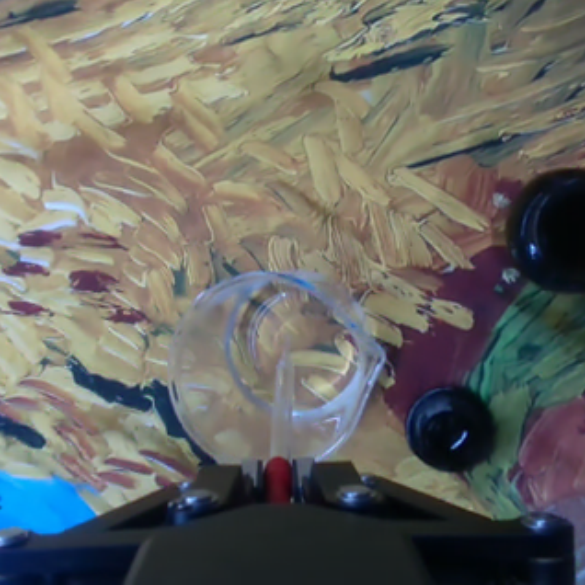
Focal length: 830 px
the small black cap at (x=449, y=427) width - 4.5 centimetres.
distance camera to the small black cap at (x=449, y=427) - 42.1 centimetres.
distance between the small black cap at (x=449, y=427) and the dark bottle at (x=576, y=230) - 13.4 centimetres.
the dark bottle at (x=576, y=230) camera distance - 33.7 centimetres.
